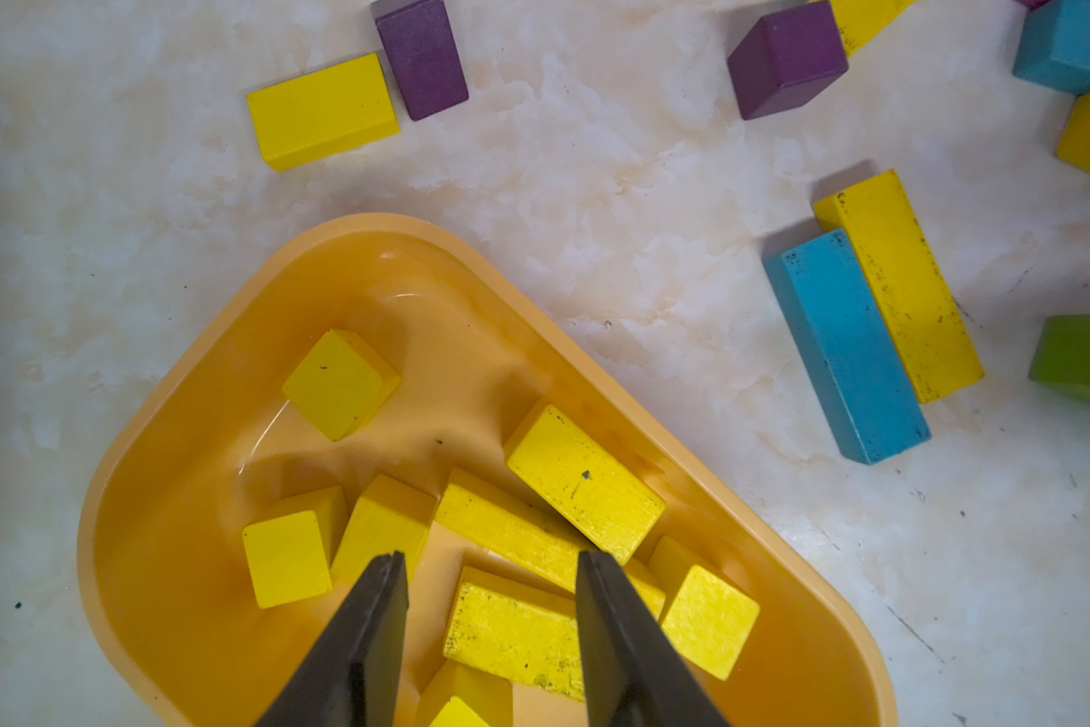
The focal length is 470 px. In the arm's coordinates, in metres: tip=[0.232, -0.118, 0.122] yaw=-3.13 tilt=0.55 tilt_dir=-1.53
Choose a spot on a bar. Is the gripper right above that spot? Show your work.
Bar: pixel (902, 284)
Spot straight below the gripper: (490, 464)
Error right in the picture: about 0.174 m
Error up in the picture: about 0.073 m
Picture right, in the arm's axes = (cos(yaw), sin(yaw)) = (cos(-3.13), sin(-3.13)) = (-1.000, -0.012)
Picture up, in the arm's axes = (-sin(yaw), cos(yaw)) = (0.012, -1.000)
Move = error right * picture right + error up * picture up = 0.174 * (-1.000, -0.012) + 0.073 * (0.012, -1.000) = (-0.173, -0.075) m
Goal = tip + move = (0.232, -0.118) + (-0.173, -0.075) = (0.059, -0.193) m
Length of the move = sqrt((-0.173)^2 + (-0.075)^2) = 0.189 m
Lined up (within 0.02 m)? 0.189 >= 0.02, so no
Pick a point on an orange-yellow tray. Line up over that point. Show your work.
Orange-yellow tray: pixel (151, 482)
Spot straight below the gripper: (490, 464)
Error right in the picture: about -0.118 m
Error up in the picture: about 0.003 m
Picture right, in the arm's axes = (cos(yaw), sin(yaw)) = (cos(-3.13), sin(-3.13)) = (-1.000, -0.012)
Picture up, in the arm's axes = (-sin(yaw), cos(yaw)) = (0.012, -1.000)
Move = error right * picture right + error up * picture up = -0.118 * (-1.000, -0.012) + 0.003 * (0.012, -1.000) = (0.118, -0.002) m
Goal = tip + move = (0.232, -0.118) + (0.118, -0.002) = (0.350, -0.120) m
Length of the move = sqrt(0.118^2 + (-0.002)^2) = 0.118 m
Lined up already (within 0.02 m)? 0.118 >= 0.02, so no
